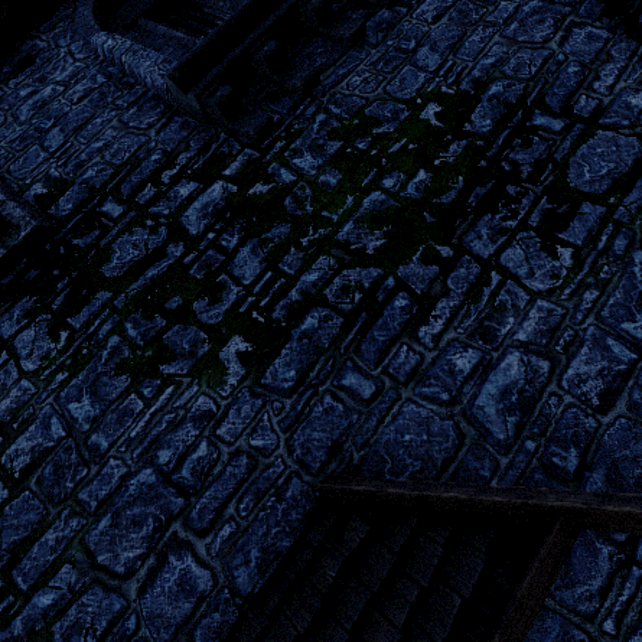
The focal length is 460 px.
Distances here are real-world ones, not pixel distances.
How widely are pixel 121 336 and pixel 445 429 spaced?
3.13 metres

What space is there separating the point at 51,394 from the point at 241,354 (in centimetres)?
194

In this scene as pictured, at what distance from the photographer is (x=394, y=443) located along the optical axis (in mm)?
3946

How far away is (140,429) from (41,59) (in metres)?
6.25

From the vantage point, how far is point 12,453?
4.16 m

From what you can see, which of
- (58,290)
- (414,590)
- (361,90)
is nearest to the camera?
(414,590)

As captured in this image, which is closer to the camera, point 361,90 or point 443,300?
point 443,300

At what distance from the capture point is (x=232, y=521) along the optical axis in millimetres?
3816

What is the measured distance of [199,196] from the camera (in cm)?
511

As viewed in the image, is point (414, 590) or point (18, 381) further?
point (18, 381)

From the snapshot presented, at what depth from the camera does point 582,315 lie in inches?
166

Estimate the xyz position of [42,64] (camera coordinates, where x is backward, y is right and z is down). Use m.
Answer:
(-6.44, -4.36, -4.03)

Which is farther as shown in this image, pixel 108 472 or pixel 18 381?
pixel 18 381

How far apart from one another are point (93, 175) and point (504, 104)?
4.96 m

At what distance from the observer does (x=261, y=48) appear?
5.40 meters

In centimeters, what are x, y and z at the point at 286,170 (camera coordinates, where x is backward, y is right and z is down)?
(-514, -41, -174)

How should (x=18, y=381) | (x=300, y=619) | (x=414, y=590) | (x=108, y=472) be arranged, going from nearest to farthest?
(x=414, y=590)
(x=300, y=619)
(x=108, y=472)
(x=18, y=381)

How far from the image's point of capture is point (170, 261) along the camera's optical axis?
15.8 feet

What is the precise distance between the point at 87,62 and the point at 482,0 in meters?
5.67

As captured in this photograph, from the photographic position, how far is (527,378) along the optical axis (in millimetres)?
4056

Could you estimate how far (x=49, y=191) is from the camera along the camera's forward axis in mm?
5388

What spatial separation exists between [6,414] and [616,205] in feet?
20.3

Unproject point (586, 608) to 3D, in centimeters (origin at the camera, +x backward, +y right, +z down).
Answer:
(-347, 172, 187)
